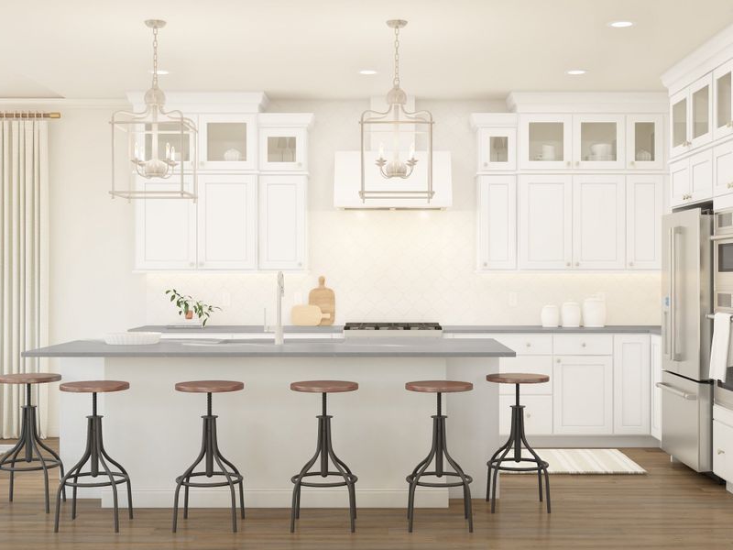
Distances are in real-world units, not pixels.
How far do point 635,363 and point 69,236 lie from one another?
5.01m

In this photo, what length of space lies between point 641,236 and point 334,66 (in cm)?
295

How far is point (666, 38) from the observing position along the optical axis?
5.30 m

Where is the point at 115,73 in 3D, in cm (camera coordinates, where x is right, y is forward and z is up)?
(-193, 633, 155)

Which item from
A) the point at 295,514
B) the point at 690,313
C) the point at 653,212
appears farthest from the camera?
the point at 653,212

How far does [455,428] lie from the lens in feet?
16.3

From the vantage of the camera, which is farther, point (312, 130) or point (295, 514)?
point (312, 130)

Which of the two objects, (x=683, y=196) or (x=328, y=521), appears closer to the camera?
(x=328, y=521)

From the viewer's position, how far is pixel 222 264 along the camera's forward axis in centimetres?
691

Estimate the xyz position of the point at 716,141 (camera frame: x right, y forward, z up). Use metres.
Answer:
(2.26, 5.20, 0.86)

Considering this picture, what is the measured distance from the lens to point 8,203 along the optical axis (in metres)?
7.18

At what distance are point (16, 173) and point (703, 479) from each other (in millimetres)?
6067

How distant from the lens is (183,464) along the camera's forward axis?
494 cm

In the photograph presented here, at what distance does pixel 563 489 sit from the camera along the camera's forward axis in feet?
17.3

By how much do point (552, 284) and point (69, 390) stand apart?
170 inches

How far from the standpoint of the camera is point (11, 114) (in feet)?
23.8

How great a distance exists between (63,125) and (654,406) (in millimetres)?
5607

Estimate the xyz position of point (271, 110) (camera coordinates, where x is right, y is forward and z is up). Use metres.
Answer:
(-0.84, 7.24, 1.46)

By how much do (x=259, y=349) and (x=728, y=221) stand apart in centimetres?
301

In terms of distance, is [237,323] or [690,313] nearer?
[690,313]

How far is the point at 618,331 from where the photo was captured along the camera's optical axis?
6.63 m

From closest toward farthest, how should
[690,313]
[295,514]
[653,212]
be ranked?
[295,514], [690,313], [653,212]

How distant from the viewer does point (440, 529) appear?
175 inches
